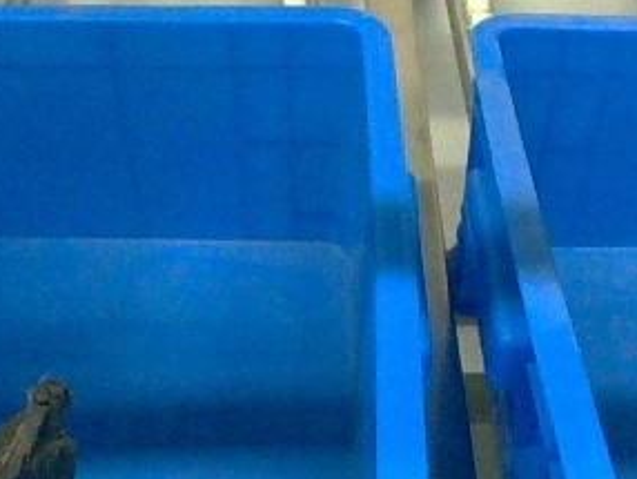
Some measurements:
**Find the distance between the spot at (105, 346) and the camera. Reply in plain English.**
About 19.9 inches from the camera.

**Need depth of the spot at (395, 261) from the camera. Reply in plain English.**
It's 12.9 inches away.

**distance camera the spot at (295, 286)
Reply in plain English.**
20.9 inches, roughly.

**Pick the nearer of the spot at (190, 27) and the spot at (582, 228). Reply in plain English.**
The spot at (190, 27) is nearer the lens.

